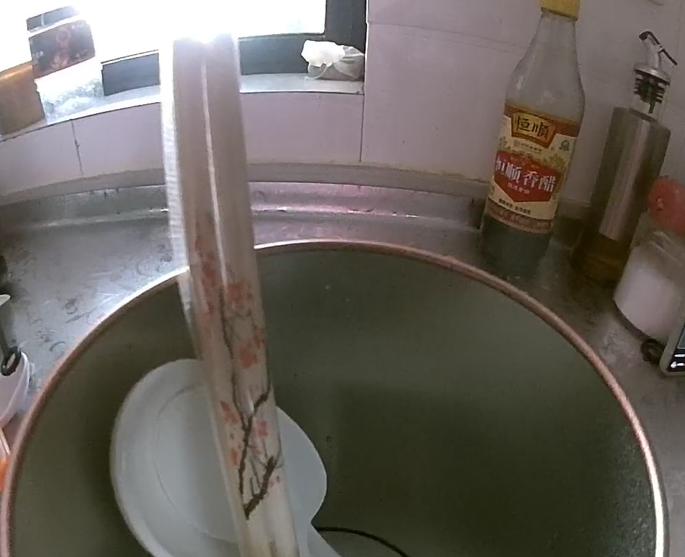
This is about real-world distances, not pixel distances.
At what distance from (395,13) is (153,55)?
0.286 metres

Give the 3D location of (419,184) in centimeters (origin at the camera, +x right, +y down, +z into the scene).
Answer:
(7.1, -9.0, 39.2)

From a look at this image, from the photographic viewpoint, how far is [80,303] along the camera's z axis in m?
0.292

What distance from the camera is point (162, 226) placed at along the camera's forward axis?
0.390 m

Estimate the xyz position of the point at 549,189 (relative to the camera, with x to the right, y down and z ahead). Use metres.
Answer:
(0.161, -0.077, 0.308)

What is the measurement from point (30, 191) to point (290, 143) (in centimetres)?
31.1

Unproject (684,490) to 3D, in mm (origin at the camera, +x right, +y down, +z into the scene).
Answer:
(210, 110, 172)

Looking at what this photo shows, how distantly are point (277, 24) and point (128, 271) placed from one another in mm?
336

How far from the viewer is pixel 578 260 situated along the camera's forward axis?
1.205 ft

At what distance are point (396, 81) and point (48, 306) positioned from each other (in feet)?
1.128

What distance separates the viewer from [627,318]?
0.978 feet

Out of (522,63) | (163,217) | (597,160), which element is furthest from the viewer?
(163,217)

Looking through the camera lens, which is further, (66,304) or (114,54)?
(114,54)

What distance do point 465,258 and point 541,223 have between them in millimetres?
74

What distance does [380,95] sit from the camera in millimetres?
356

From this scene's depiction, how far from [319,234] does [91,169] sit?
261 millimetres

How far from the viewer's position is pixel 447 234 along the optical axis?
391 mm

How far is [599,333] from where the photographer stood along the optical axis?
0.955 ft

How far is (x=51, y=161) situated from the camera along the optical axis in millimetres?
387

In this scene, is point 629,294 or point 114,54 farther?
point 114,54

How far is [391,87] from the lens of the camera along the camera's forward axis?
13.80 inches

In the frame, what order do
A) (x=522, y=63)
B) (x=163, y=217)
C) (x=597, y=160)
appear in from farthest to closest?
(x=163, y=217) > (x=597, y=160) > (x=522, y=63)

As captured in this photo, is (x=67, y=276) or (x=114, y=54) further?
(x=114, y=54)
